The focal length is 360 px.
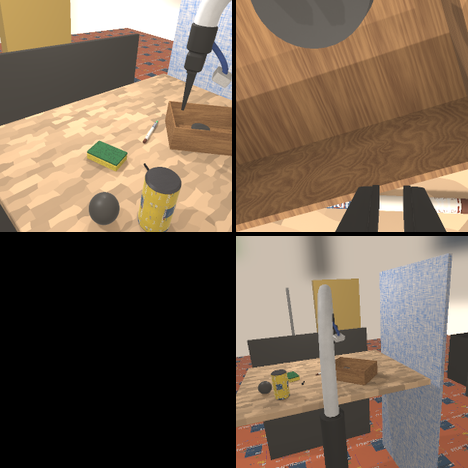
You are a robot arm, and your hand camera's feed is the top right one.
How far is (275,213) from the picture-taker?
0.173 meters

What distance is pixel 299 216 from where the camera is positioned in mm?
266

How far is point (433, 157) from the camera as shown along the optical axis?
0.541 feet

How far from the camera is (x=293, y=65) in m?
0.220

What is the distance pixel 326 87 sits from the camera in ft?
0.732

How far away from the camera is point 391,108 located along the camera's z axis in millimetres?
224

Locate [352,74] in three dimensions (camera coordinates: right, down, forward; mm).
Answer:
(1, -25, 218)

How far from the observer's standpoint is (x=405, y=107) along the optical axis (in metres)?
0.222

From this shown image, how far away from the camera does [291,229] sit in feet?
0.889

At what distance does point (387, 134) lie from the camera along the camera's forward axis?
20.7cm
